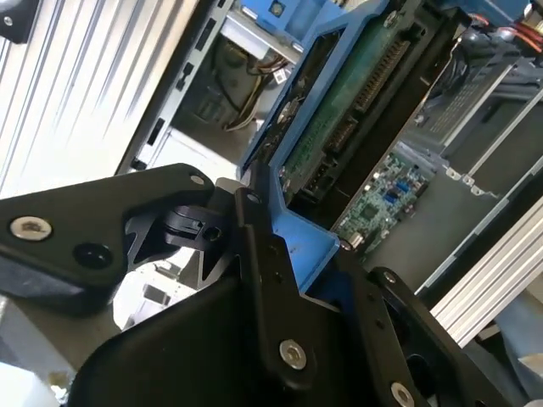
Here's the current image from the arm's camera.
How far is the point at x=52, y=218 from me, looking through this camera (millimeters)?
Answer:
roughly 70 millimeters
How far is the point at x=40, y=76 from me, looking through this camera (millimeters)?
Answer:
roughly 430 millimeters
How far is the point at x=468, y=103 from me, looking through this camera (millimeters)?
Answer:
roughly 330 millimeters
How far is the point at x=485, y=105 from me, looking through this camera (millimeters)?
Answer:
roughly 453 millimeters
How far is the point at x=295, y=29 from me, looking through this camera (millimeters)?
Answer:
roughly 271 millimeters
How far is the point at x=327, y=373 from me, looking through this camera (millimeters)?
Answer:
roughly 70 millimeters
